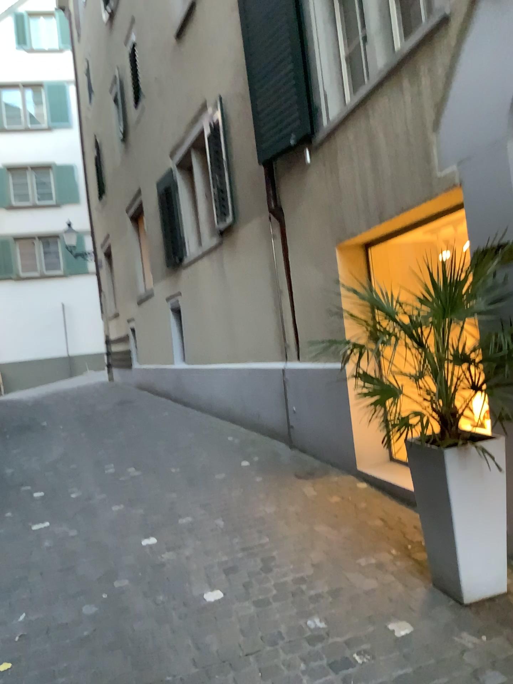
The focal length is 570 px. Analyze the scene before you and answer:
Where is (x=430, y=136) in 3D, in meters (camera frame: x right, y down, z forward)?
(0.97, -1.09, 3.14)

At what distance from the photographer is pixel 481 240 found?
2857 mm

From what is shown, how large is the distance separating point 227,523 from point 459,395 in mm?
1983

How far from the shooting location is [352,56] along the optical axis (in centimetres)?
430

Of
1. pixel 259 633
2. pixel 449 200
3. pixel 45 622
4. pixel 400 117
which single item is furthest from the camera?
pixel 400 117

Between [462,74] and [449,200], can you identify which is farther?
[449,200]

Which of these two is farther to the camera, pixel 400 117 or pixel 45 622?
pixel 400 117

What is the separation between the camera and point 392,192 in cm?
360

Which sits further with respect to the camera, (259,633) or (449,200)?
(449,200)

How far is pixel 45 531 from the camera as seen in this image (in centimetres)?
394

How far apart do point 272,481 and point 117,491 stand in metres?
1.27

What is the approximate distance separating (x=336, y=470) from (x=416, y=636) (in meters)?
2.38

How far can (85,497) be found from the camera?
4598mm

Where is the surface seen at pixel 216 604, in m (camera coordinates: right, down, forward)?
(-0.18, 1.28, 2.69)

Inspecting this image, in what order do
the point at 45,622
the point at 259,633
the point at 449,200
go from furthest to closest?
1. the point at 449,200
2. the point at 45,622
3. the point at 259,633

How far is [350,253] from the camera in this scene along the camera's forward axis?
14.5 feet

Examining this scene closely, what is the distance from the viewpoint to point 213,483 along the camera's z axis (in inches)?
181

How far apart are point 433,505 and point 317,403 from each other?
7.43 ft

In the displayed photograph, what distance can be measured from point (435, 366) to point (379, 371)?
31 centimetres

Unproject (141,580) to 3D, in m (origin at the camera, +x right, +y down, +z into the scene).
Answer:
(-0.61, 1.31, 3.05)

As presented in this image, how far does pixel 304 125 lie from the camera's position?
4.56 metres

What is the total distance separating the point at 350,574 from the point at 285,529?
0.72 m

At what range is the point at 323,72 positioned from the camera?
4520 millimetres
